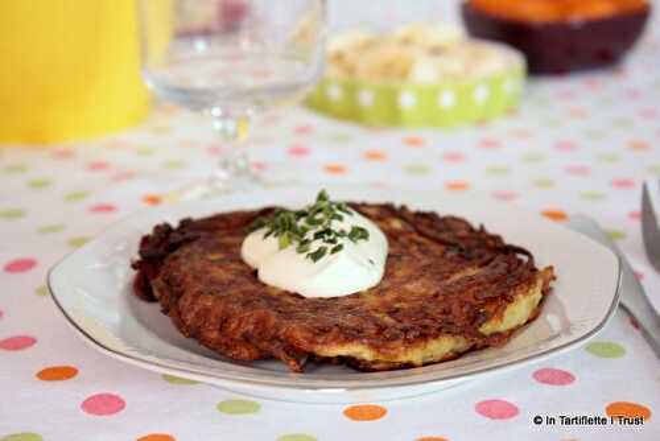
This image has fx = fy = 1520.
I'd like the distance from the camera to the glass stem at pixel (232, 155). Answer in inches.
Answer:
36
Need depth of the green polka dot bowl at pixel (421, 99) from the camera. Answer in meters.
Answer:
1.00
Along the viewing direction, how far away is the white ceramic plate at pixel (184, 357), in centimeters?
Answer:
60
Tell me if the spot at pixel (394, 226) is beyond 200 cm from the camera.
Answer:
no
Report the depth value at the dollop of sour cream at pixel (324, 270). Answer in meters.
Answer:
0.62
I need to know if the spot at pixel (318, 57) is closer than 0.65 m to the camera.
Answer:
no
